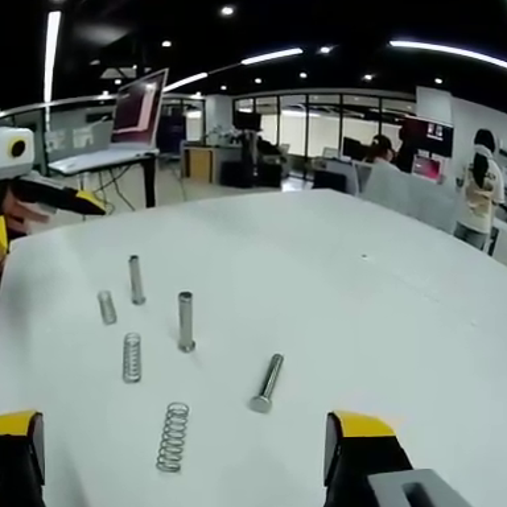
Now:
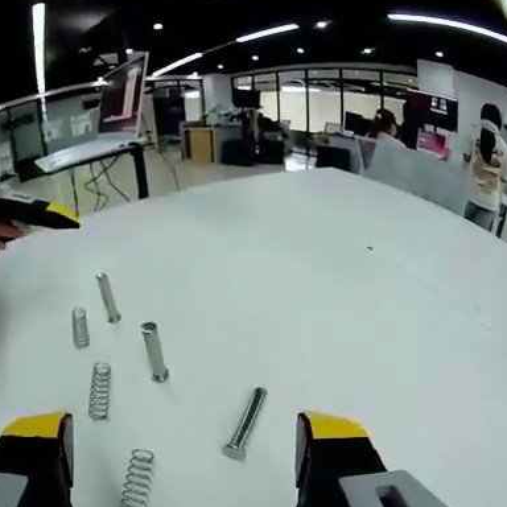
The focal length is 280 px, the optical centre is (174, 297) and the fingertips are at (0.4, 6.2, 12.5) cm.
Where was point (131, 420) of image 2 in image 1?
[162, 383]
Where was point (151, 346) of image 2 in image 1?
[184, 315]
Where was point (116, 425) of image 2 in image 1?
[148, 387]
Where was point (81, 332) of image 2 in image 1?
[108, 310]
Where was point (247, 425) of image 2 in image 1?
[270, 382]
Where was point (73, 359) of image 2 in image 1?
[101, 334]
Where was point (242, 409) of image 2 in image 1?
[263, 371]
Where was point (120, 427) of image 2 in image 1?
[152, 388]
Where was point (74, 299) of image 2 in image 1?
[98, 284]
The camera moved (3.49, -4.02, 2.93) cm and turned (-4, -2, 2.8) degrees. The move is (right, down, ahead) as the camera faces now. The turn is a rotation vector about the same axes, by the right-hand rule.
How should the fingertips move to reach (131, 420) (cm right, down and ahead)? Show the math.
Match in image 1: (162, 383)
Lens distortion: too large to triangulate
Estimated depth ≈ 19.9 cm
Right of the camera ≈ -3.3 cm
Down from the camera ≈ 9.5 cm
From the fingertips = (right, down, depth) - fingertips = (-3.3, 9.5, 19.9) - (0.4, 6.2, 12.5) = (-3.7, 3.3, 7.4) cm
Is that point where the fingertips would close? no
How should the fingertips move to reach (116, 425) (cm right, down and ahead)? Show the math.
Match in image 1: (148, 387)
Lens distortion: too large to triangulate
Estimated depth ≈ 19.7 cm
Right of the camera ≈ -4.5 cm
Down from the camera ≈ 10.0 cm
From the fingertips = (right, down, depth) - fingertips = (-4.5, 10.0, 19.7) - (0.4, 6.2, 12.5) = (-4.9, 3.8, 7.2) cm
Is that point where the fingertips would close? no
